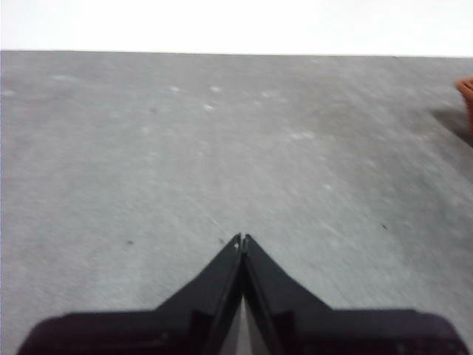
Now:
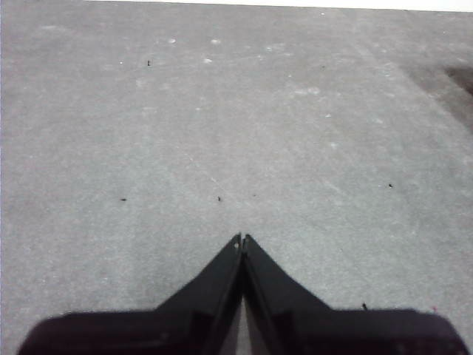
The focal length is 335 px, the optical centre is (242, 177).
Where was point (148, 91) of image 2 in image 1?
[154, 137]
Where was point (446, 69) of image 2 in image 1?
[433, 112]
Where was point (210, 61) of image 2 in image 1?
[211, 107]
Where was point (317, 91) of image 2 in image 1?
[311, 135]
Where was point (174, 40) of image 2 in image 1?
[177, 88]
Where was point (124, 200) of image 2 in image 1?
[131, 243]
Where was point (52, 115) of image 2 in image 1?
[63, 161]
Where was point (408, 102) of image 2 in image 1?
[398, 145]
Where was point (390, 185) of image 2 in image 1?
[384, 226]
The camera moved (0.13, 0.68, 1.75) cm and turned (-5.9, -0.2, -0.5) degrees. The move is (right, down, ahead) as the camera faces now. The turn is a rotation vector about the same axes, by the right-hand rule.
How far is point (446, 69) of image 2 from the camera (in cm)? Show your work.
In image 1: (433, 112)
Lens distortion: small
Corrected for the turn = (433, 112) rotated by (5.9, 0.2, 0.5) degrees = (440, 77)
Shift in y = 77 - 69 = 8 px, too small to triangulate
Estimated depth ~ 48.0 cm
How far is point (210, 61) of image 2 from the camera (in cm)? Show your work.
In image 1: (211, 107)
Lens distortion: small
Corrected for the turn = (211, 107) rotated by (5.9, 0.2, 0.5) degrees = (212, 70)
Shift in y = 70 - 61 = 9 px, too small to triangulate
Estimated depth ~ 45.3 cm
